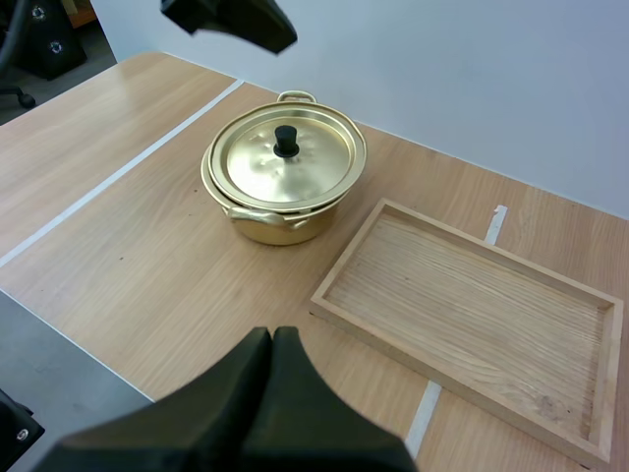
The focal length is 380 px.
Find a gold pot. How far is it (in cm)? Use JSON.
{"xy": [280, 167], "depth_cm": 39.3}
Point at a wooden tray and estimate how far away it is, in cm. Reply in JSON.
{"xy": [512, 334], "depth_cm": 35.8}
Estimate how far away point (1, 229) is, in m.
0.432
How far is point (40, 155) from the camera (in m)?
0.511
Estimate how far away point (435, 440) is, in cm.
30.8
